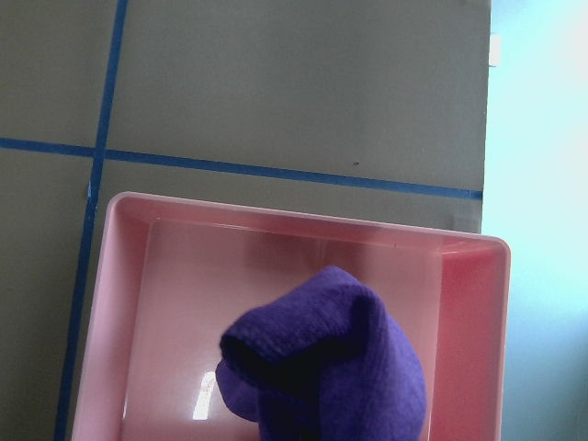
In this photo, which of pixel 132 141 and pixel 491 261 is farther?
pixel 132 141

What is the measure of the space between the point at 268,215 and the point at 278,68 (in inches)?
7.62

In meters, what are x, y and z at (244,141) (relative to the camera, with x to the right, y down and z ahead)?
(-0.052, -0.081, 0.443)

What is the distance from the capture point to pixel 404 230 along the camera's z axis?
361mm

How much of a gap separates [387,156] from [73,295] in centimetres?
34.8

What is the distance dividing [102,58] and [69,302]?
24.8 cm

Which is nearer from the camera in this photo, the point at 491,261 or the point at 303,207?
the point at 491,261

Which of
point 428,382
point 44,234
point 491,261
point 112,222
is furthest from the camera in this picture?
point 428,382

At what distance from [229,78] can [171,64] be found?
0.06m

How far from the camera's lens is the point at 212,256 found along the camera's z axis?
0.43 meters

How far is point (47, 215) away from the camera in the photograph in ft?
1.36

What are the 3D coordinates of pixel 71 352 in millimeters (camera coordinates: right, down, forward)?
(-215, 128, 407)

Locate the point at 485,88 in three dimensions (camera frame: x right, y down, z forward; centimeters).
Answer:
(21.5, -14.7, 47.9)

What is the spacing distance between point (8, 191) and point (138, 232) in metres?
0.14

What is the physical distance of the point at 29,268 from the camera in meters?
0.41

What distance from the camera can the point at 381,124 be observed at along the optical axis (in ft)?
1.52

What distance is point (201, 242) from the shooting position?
0.43 meters

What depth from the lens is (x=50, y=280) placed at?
41.0 cm

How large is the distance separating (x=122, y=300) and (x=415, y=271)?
28.9 centimetres

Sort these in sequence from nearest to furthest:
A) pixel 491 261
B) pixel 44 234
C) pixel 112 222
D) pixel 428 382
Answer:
pixel 112 222
pixel 491 261
pixel 44 234
pixel 428 382

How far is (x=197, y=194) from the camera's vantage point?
1.425ft

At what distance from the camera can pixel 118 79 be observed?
1.424ft

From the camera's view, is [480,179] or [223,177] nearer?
[223,177]
